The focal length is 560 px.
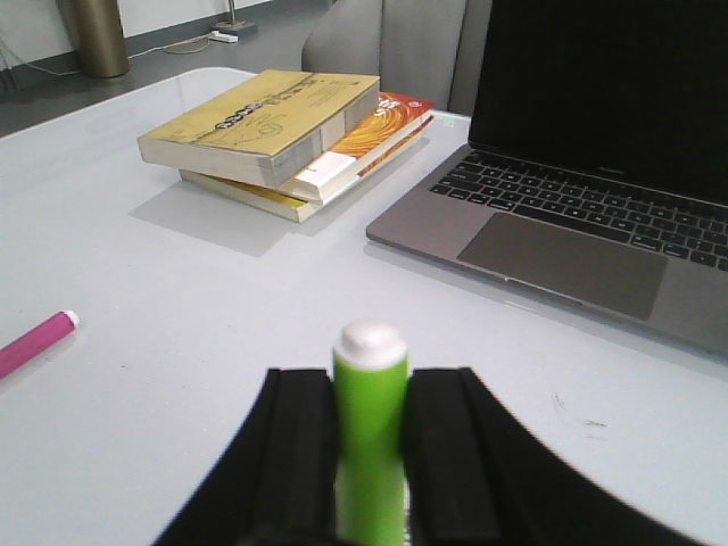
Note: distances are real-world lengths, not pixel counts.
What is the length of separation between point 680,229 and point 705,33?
0.159 m

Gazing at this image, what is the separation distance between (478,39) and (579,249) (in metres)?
0.616

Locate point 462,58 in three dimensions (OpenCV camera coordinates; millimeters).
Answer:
(175, -344, 963)

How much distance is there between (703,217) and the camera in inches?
18.56

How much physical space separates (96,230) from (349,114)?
0.252 m

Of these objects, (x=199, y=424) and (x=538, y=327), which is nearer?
(x=199, y=424)

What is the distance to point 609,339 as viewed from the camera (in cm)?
36.7

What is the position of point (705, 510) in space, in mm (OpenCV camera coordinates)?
(166, 120, 271)

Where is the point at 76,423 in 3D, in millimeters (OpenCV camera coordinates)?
(-160, 92, 318)

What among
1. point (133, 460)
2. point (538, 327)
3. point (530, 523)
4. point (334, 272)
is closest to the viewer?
point (530, 523)

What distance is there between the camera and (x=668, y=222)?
0.465m

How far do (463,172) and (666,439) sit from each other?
0.309 m

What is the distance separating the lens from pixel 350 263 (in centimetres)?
44.1

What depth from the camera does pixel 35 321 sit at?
391mm

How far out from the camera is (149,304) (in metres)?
0.404

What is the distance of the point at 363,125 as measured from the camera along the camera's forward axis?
0.567m

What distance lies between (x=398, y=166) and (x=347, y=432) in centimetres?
48.5

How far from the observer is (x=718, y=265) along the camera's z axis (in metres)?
0.416

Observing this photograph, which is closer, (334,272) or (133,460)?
(133,460)

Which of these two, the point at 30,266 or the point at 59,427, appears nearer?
the point at 59,427

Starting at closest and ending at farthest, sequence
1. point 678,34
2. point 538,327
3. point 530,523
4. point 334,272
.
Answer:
1. point 530,523
2. point 538,327
3. point 334,272
4. point 678,34

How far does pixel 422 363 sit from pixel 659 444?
0.135m

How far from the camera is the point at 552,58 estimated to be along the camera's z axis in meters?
0.522
